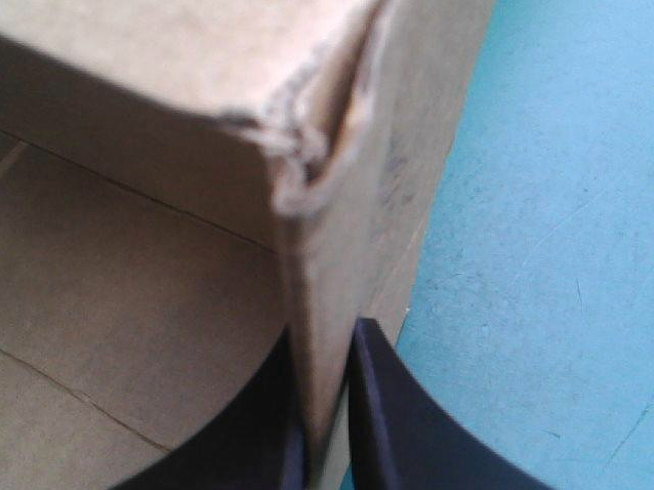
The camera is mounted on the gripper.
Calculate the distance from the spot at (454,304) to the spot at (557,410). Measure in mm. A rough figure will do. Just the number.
59
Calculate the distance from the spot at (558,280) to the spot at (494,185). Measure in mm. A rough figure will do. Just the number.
59
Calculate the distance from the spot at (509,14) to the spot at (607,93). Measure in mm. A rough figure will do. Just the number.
83
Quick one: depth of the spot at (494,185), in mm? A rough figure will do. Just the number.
268
